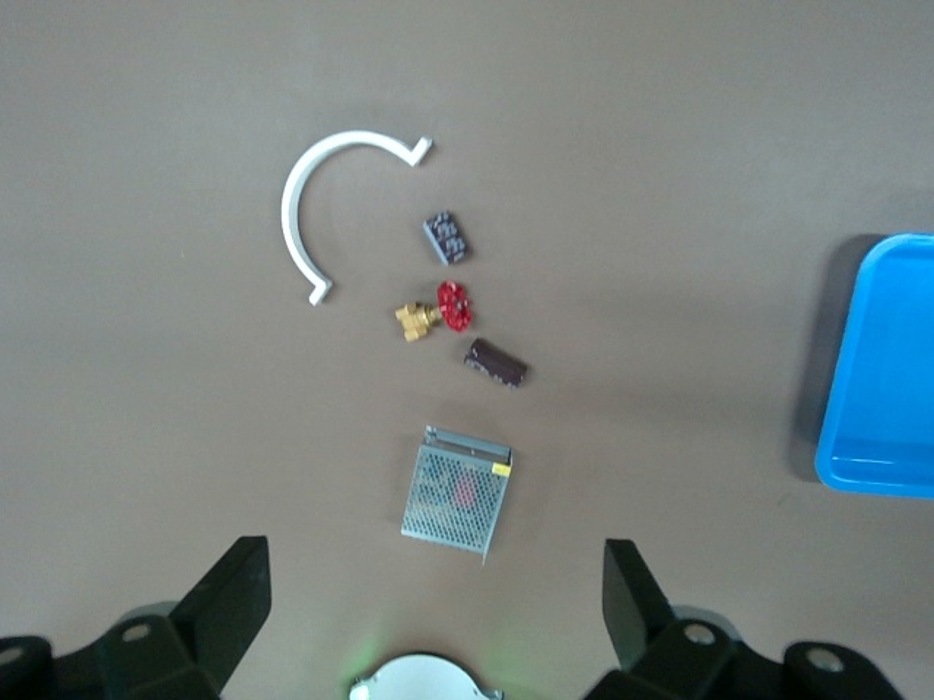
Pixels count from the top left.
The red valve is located 0.411m from the end effector's fingertips.
